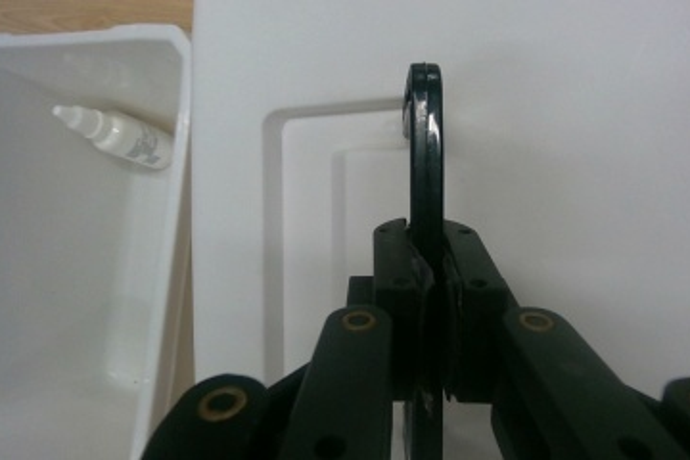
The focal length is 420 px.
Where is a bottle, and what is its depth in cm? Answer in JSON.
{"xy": [123, 137], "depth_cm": 30.0}
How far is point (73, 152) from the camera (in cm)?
30.7
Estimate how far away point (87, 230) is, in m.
0.321
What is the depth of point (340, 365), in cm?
6.0
